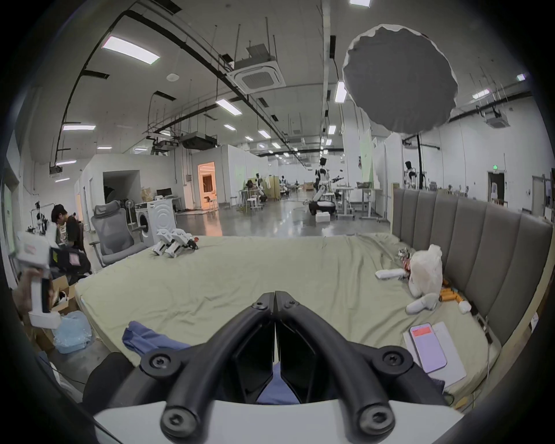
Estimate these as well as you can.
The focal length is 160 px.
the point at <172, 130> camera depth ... 19.0 feet
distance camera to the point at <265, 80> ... 8.8 feet
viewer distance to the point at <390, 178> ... 8.8 feet
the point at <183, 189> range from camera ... 22.8 feet
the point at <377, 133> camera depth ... 18.0 feet
